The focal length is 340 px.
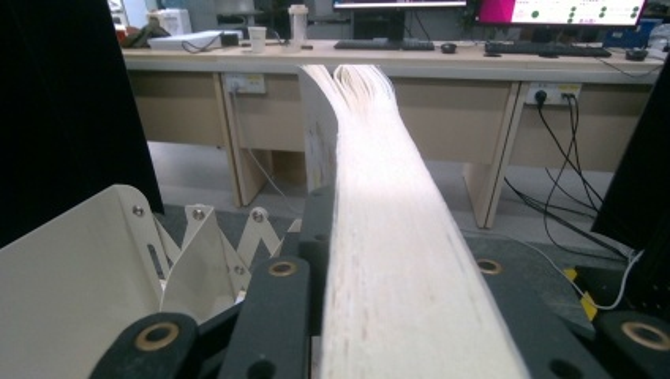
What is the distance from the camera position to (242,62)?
4.556ft

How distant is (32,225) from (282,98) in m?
1.036

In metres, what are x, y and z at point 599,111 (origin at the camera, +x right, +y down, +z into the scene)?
(0.965, -0.289, 1.242)

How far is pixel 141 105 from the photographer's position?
5.144 ft

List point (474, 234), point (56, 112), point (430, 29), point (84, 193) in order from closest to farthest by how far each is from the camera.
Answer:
1. point (56, 112)
2. point (84, 193)
3. point (474, 234)
4. point (430, 29)

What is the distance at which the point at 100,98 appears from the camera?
118.3 centimetres

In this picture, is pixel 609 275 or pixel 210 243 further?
pixel 609 275

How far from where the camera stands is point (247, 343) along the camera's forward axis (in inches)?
2.13

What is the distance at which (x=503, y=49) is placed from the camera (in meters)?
1.390

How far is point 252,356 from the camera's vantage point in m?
0.052

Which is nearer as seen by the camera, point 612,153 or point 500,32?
point 612,153

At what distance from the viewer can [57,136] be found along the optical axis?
117.7 cm

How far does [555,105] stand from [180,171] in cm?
206.4

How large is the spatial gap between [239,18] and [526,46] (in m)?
3.855

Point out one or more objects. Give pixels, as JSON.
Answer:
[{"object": "cream page block", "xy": [395, 261]}]

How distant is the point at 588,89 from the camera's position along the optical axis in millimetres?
1214

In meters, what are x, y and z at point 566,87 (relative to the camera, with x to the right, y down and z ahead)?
(0.829, -0.368, 1.220)

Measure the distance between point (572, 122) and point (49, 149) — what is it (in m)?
1.898
